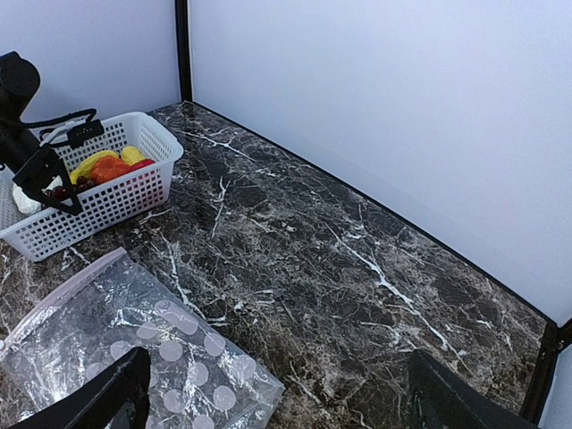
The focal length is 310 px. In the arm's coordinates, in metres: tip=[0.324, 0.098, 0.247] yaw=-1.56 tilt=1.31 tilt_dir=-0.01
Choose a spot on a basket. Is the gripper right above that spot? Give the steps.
Basket: at (38, 236)
Spot straight below the gripper: below the image
Error right in the image ≈ -0.340 m
Error up in the image ≈ 0.213 m
Image right, in the arm's axes = (cos(yaw), sin(yaw)) = (cos(-1.56), sin(-1.56)) = (0.011, -1.000)
Image up, in the arm's axes = (-sin(yaw), cos(yaw)) = (1.000, 0.011)
Move = error right · image right + error up · image up = -0.340 · (0.011, -1.000) + 0.213 · (1.000, 0.011) = (0.209, 0.342) m
Goal = tip + move = (0.324, 0.098) + (0.209, 0.342) = (0.533, 0.440) m
Length of the move = √(0.209² + 0.342²) = 0.401 m
Lined up (within 0.02 m)? 0.401 ≥ 0.02, so no
